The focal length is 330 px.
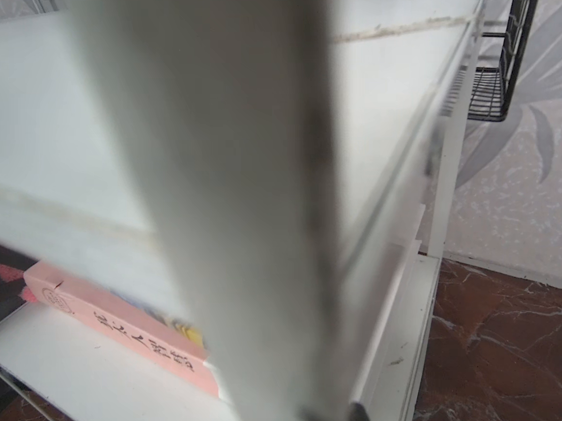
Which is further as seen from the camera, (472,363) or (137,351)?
(472,363)

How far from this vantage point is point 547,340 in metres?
0.348

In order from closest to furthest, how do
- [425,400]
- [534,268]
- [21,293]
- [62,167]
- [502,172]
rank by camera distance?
1. [62,167]
2. [21,293]
3. [425,400]
4. [502,172]
5. [534,268]

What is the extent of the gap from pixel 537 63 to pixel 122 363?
468 mm

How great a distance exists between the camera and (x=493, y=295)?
1.317 ft

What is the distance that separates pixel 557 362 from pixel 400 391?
0.291 metres

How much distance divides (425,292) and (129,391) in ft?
0.659

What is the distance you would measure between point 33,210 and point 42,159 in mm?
18

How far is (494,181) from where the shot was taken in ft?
1.368

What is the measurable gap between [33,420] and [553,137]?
0.668 meters

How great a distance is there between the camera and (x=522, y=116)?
36.1 cm

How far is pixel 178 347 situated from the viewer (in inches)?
7.74

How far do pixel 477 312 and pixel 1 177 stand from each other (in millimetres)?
461

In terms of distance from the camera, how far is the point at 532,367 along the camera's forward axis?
1.084ft

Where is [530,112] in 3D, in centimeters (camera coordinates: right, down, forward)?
(30.0, -11.0, 35.4)

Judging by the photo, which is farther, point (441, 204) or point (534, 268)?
point (534, 268)

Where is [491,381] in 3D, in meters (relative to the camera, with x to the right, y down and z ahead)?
(0.233, 0.177, 0.328)

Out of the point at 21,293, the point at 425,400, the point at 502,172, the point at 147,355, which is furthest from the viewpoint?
the point at 502,172

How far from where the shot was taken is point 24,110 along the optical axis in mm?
105

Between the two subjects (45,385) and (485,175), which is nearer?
(45,385)

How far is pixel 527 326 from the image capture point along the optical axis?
0.363m

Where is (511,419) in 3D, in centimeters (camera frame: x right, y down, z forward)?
(23.5, 19.9, 29.9)

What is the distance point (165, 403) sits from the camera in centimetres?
19.8
